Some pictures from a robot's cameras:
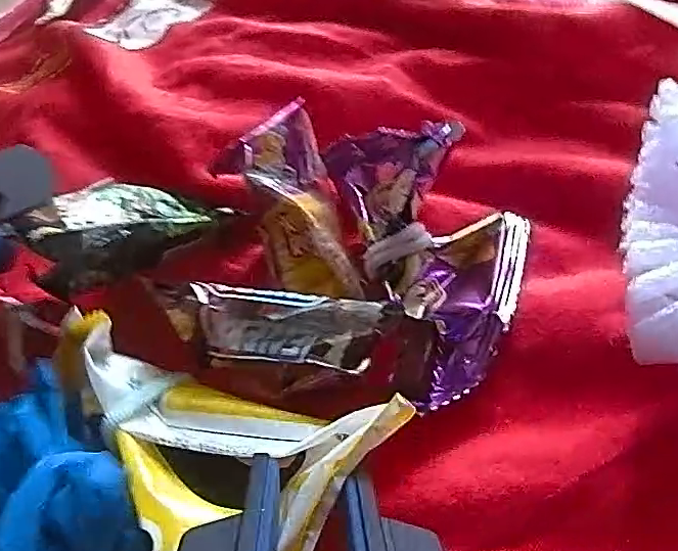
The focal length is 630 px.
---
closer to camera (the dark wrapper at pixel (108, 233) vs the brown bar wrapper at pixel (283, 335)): the brown bar wrapper
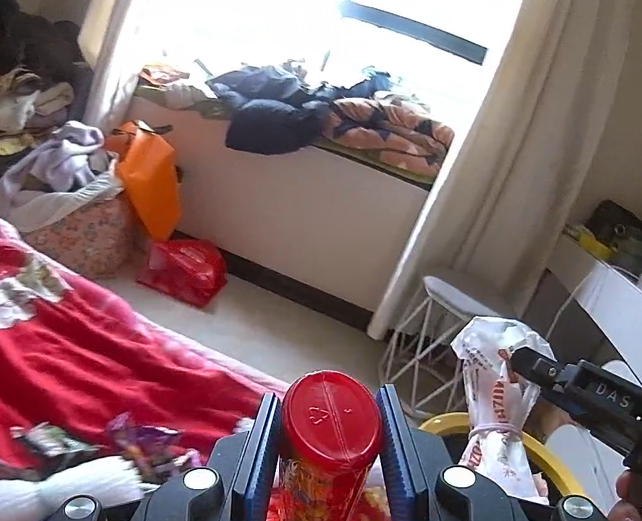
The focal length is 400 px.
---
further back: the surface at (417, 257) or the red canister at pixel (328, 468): the surface at (417, 257)
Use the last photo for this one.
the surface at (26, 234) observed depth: 113.5 centimeters
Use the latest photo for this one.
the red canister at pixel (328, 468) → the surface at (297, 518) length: 3.7 centimeters
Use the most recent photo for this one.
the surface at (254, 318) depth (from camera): 151.1 centimeters
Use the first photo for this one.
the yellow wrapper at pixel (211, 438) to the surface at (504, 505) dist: 6.6 centimeters
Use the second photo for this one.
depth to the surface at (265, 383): 45.3 centimeters
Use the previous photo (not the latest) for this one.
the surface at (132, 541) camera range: 12.4 centimeters
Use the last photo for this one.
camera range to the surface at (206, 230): 172.6 centimeters
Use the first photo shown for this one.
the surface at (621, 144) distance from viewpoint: 18.1 centimeters
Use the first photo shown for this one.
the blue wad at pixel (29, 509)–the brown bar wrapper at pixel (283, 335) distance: 7.3 centimeters
